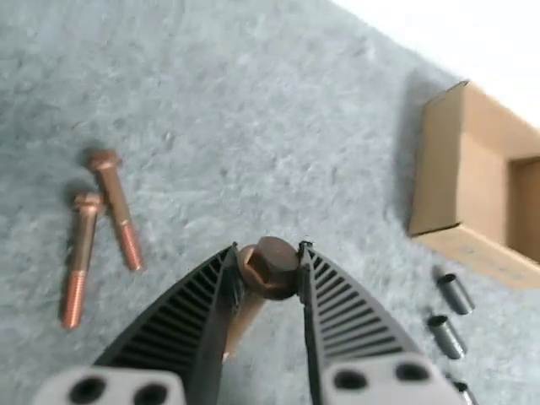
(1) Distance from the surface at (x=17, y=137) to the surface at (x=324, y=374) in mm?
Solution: 231
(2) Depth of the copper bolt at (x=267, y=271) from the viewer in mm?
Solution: 115
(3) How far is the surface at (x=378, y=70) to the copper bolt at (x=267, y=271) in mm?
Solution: 330
